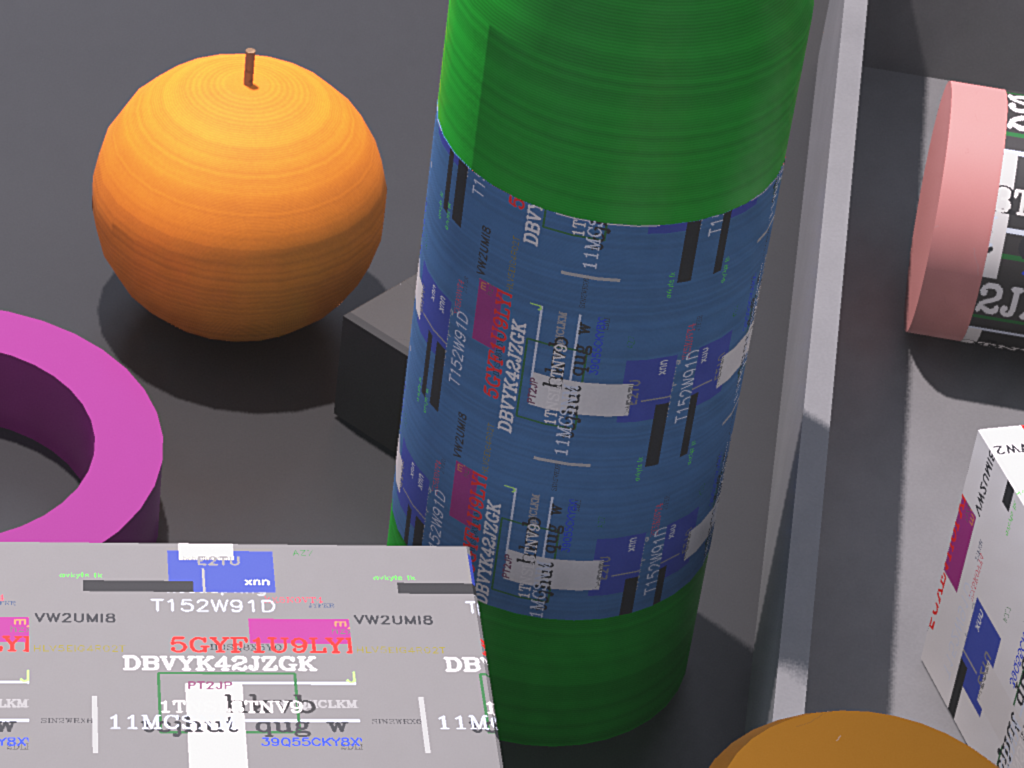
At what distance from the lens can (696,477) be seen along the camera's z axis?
74.0 cm

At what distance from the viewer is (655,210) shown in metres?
0.682

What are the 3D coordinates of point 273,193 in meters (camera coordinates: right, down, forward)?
(-0.061, -0.048, 0.838)

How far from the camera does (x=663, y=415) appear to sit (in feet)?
2.358

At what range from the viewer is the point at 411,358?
2.444 feet

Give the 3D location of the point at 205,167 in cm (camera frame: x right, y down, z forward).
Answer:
(-7.8, -5.5, 83.7)

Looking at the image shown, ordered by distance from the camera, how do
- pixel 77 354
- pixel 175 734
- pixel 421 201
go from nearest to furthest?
pixel 175 734
pixel 77 354
pixel 421 201

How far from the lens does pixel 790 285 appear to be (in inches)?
36.73

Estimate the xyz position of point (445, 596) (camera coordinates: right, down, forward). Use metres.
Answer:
(-0.014, 0.046, 0.711)

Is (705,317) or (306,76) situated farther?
(306,76)

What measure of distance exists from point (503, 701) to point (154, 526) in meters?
0.103

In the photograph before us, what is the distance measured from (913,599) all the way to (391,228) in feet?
0.649

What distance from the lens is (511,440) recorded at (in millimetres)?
722

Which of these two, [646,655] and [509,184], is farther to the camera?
[646,655]

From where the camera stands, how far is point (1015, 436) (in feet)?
2.502

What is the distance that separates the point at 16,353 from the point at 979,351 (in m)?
0.267

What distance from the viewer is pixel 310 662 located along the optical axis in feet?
2.264

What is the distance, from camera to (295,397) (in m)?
0.868

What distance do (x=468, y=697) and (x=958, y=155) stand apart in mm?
256

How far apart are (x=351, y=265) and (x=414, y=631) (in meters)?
0.180

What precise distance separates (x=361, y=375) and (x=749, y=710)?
0.463 feet

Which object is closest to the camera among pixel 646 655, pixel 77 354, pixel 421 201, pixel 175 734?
pixel 175 734

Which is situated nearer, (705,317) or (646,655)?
(705,317)
